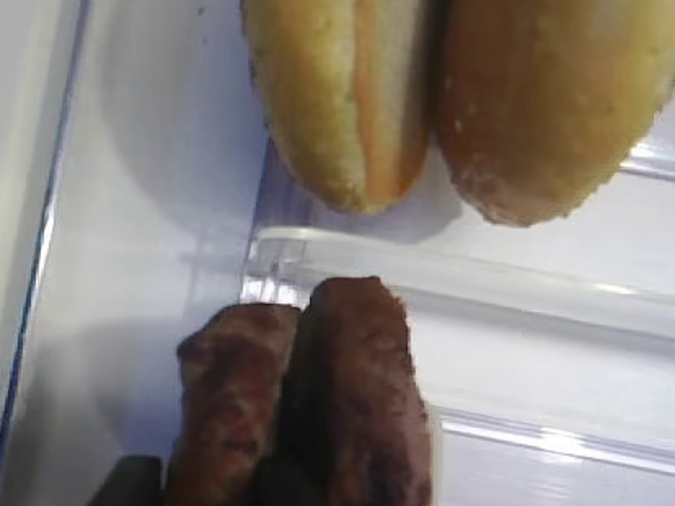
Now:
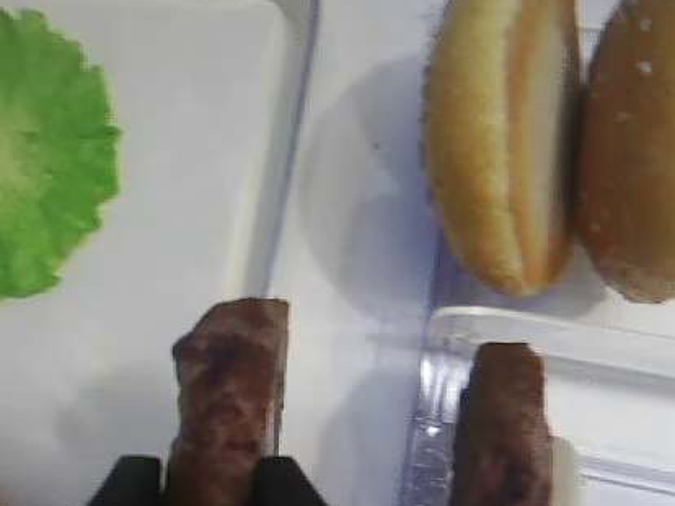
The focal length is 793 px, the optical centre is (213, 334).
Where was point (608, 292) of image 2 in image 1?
[465, 210]
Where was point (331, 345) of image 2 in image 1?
[139, 270]
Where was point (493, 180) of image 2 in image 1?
[333, 51]
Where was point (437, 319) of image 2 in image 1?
[266, 241]
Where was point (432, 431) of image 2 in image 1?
hidden
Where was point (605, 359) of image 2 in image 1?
[455, 291]
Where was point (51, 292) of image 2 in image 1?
out of view
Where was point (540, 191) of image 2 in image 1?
[394, 76]
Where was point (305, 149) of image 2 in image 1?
[107, 11]
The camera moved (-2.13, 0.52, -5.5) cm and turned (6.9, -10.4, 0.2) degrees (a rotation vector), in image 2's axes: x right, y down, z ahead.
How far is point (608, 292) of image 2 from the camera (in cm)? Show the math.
In image 1: (465, 210)
Lens distortion: small
With the camera's turn undone = (465, 210) rotated by (-6.9, 10.4, -0.2) degrees = (631, 300)
Parallax in x = 631 - 608 = 23 px
Pixels from centre = 631 - 213 = 418 px
Depth = (focal length * move right - pixels from centre * move ahead) / parallax = (793 * (-2.13) - 418 * (-5.5)) / 23 = (-1689.09 - (-2299)) / 23 = 609.91 / 23 = 26.5 cm
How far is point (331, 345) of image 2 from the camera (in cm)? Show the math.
In image 1: (139, 270)
Lens distortion: small
With the camera's turn undone = (139, 270) rotated by (-6.9, 10.4, -0.2) degrees = (283, 366)
Parallax in x = 283 - 331 = -48 px
Pixels from centre = 283 - 213 = 70 px
Depth = (focal length * move right - pixels from centre * move ahead) / parallax = (793 * (-2.13) - 70 * (-5.5)) / (-48) = (-1689.09 - (-385)) / (-48) = -1304.09 / (-48) = 27.2 cm
